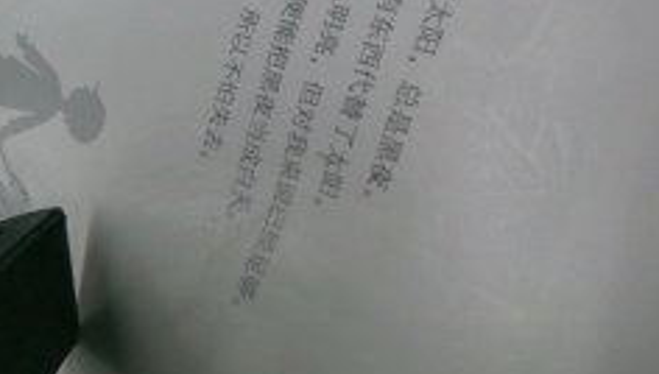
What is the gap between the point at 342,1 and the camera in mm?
82

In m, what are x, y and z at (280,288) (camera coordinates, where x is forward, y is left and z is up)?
(0.078, 0.006, -0.013)

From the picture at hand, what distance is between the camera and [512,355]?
0.077m

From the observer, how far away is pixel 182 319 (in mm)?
82

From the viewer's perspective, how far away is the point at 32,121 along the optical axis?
0.093m

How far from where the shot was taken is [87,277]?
0.089 metres

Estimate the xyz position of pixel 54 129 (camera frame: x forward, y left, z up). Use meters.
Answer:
(0.092, 0.043, 0.009)

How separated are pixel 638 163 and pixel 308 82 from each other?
4.1 centimetres

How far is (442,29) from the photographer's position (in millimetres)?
76

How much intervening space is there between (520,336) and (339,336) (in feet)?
0.074

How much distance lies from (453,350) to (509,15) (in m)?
0.043

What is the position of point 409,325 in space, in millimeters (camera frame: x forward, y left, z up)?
(82, -10, -18)

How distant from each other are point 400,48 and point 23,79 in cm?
6.0

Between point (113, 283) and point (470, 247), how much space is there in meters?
0.051

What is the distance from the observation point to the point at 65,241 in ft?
0.282

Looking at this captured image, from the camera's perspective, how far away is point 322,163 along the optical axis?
0.078 m

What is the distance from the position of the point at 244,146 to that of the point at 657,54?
52 mm

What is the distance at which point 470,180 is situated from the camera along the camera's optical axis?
8.1cm
